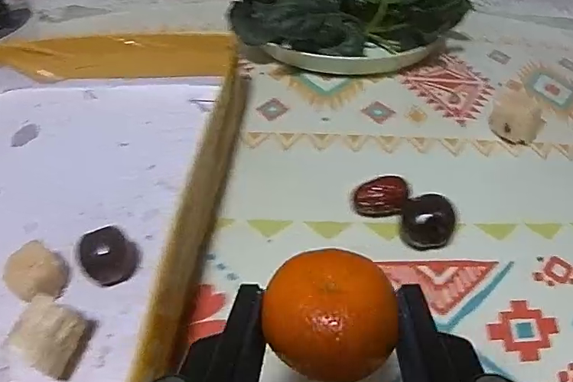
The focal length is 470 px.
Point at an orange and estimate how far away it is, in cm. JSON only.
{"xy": [329, 305], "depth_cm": 10.3}
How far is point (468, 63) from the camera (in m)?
0.37
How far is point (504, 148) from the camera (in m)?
0.29
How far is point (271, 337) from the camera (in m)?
0.11
